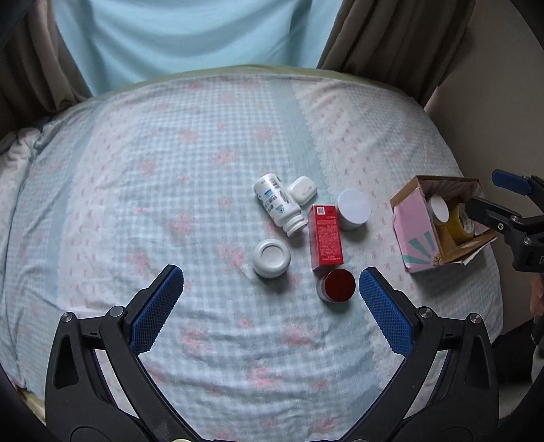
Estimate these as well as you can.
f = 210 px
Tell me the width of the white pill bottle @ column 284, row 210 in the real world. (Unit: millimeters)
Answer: The white pill bottle @ column 284, row 210 has a width of 46 millimeters.
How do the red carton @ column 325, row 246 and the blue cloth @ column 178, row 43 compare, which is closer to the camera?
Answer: Comparing the red carton @ column 325, row 246 and the blue cloth @ column 178, row 43, the smaller distance from the camera belongs to the red carton.
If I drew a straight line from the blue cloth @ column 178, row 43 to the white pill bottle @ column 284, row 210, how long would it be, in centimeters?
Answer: Measured point to point, the blue cloth @ column 178, row 43 and the white pill bottle @ column 284, row 210 are 84.9 centimeters apart.
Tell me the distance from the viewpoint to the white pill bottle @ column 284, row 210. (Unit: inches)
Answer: The white pill bottle @ column 284, row 210 appears at a camera distance of 13.0 inches.
